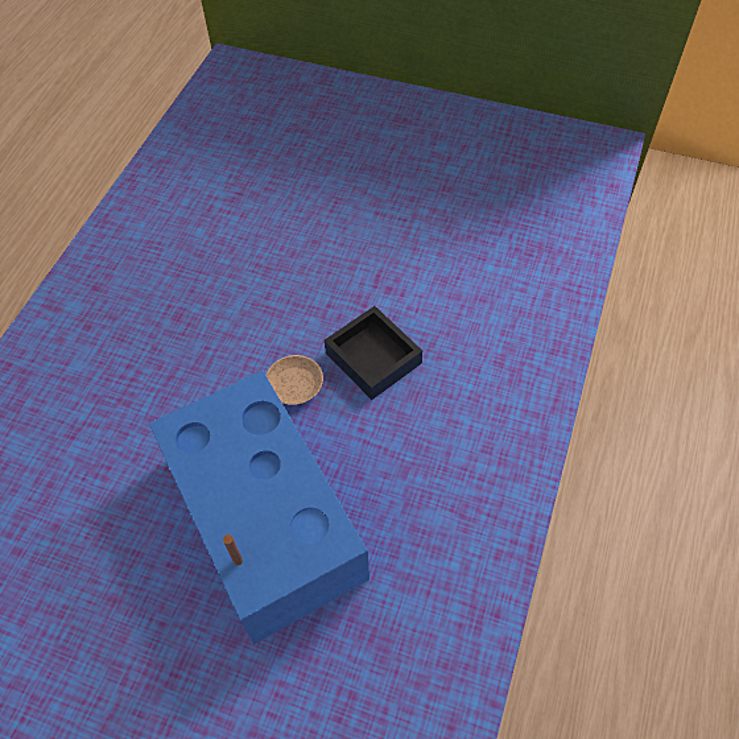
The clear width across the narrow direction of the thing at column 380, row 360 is 0.057 m.
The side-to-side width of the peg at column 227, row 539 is 0.008 m.
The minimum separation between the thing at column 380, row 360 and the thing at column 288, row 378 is 0.019 m.
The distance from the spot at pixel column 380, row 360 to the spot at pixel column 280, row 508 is 0.228 m.
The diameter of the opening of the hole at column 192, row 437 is 0.032 m.
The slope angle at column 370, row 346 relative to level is 0 deg.
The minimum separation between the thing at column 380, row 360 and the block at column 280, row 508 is 0.086 m.
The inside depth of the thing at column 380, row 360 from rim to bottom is 0.019 m.
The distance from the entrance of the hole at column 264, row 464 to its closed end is 0.007 m.
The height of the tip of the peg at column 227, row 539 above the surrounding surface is 0.050 m.
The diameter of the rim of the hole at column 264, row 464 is 0.028 m.
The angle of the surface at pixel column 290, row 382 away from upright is 90 deg.
